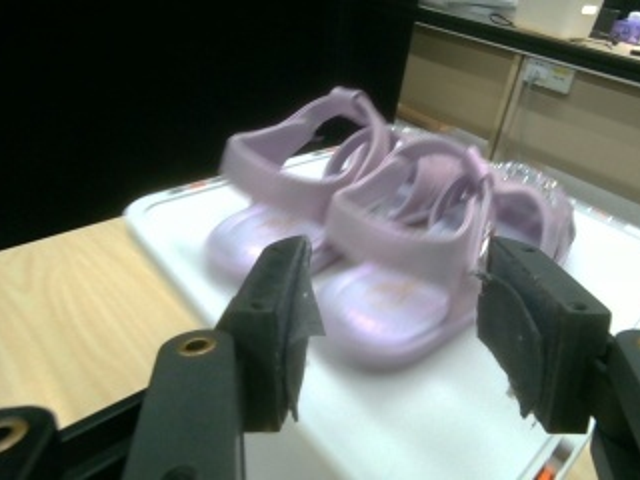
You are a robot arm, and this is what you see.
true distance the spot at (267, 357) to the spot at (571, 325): 5.0 cm.
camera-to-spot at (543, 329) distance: 7.3 cm.
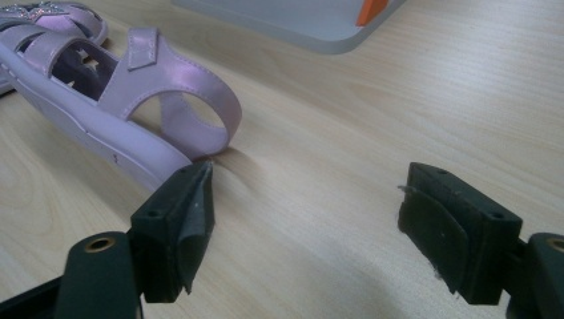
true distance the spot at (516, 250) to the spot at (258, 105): 16.5 cm.
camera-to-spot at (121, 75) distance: 13.3 cm.
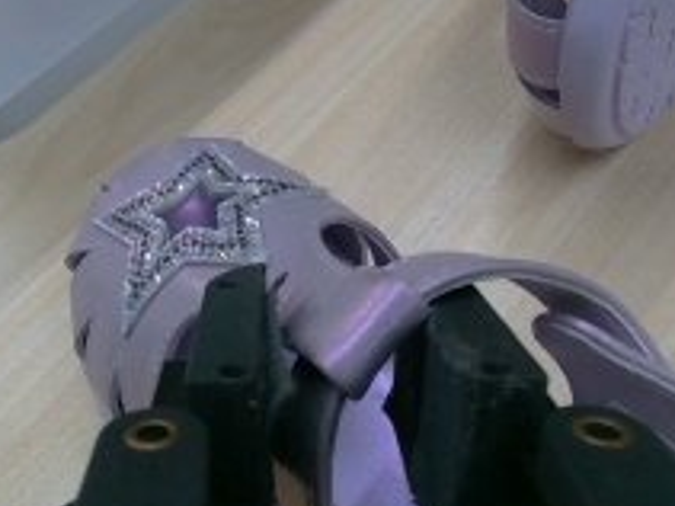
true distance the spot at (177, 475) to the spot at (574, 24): 12.1 cm.
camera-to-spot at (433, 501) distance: 8.5 cm.
